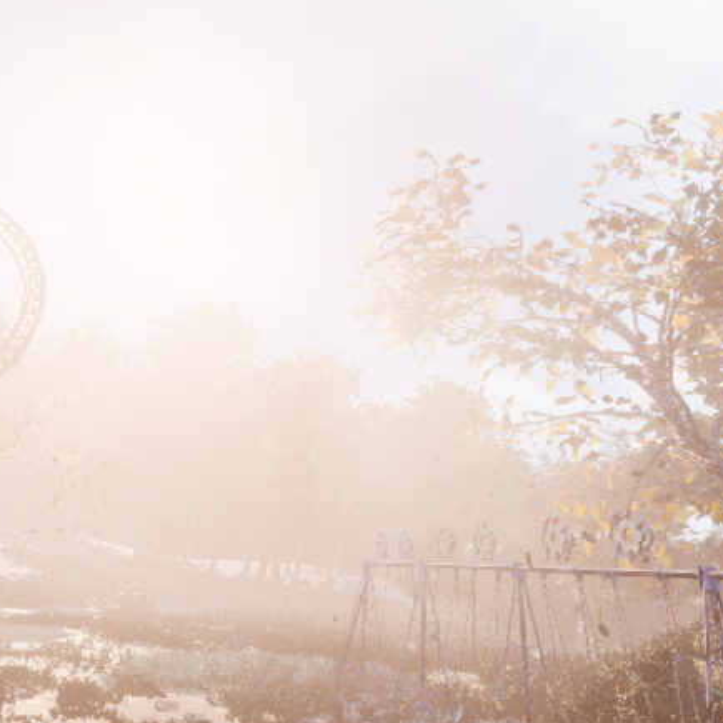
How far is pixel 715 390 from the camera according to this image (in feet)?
163

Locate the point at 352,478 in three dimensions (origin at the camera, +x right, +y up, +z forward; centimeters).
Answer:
(-177, -1665, 8008)

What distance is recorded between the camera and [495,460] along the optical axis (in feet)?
231

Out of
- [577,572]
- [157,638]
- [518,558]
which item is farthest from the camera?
[518,558]

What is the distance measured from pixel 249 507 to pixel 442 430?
30.6m

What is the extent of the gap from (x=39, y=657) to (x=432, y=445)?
48736mm

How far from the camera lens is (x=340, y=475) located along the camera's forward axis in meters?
81.5

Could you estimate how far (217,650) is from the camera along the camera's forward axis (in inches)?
1198

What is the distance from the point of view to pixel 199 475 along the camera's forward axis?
6691 cm

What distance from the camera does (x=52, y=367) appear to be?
6657cm

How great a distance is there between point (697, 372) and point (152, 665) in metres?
47.1

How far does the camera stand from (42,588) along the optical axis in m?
47.0

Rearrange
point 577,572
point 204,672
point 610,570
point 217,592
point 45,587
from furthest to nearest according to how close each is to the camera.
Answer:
point 217,592, point 45,587, point 204,672, point 577,572, point 610,570

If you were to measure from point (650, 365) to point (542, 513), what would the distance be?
49.1 metres

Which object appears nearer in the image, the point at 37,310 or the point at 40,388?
the point at 37,310

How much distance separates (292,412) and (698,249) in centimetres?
6593

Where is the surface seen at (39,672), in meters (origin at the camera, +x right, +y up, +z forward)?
(-13.96, -13.22, 23.49)

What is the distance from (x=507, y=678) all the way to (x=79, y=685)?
2154 centimetres

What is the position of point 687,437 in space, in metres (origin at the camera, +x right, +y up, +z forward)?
(14.07, -3.13, 25.08)

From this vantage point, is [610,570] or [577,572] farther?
[577,572]

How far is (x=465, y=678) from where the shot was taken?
32394 mm

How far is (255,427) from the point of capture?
74.2 metres

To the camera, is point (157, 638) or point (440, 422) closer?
point (157, 638)
